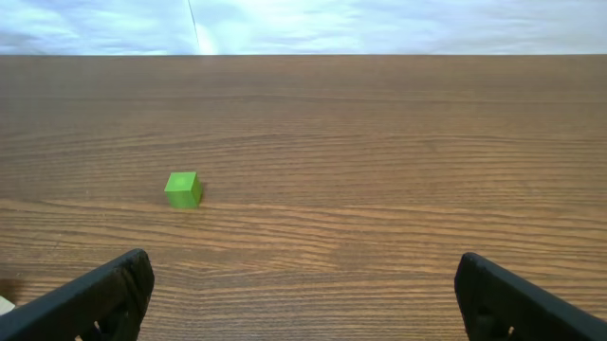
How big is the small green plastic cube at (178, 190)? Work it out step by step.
Physical size ≈ 3.5 cm
Endpoints: (165, 190), (201, 190)
Apparent size = 201 - 165 = 36 px
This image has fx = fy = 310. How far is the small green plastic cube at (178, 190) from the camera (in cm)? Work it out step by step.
Distance from the camera = focal length * physical size / apparent size = 310 * 3.5 / 36 = 30.1 cm
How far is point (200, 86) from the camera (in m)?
0.511
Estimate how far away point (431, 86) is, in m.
0.501
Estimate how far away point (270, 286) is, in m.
0.253
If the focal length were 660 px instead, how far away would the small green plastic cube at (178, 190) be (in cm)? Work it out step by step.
Distance from the camera = focal length * physical size / apparent size = 660 * 3.5 / 36 = 64.2 cm
